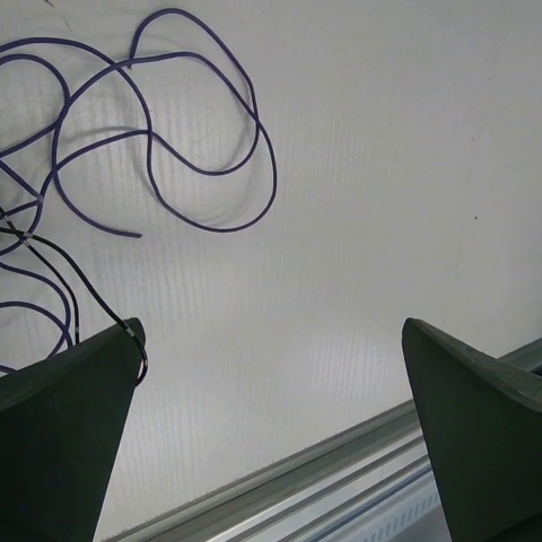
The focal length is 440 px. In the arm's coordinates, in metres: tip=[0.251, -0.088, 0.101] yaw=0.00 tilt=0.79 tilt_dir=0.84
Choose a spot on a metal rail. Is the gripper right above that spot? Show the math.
Metal rail: at (296, 475)
Where the gripper would land: (155, 269)
Gap right in the picture ≈ 0.101 m
Gap up in the picture ≈ -0.186 m
Picture right, in the arm's axes = (cos(yaw), sin(yaw)) = (cos(0.00), sin(0.00)) = (1.000, 0.000)
Picture up, in the arm's axes = (-sin(yaw), cos(yaw)) = (0.000, 1.000)
Move = gap right × picture right + gap up × picture up = 0.101 × (1.000, 0.000) + (-0.186) × (0.000, 1.000) = (0.101, -0.186) m
Goal = tip + move = (0.251, -0.088) + (0.101, -0.186) = (0.352, -0.274) m
Length of the move = √(0.101² + (-0.186)²) = 0.212 m
Lined up (within 0.02 m)? 0.212 ≥ 0.02, so no
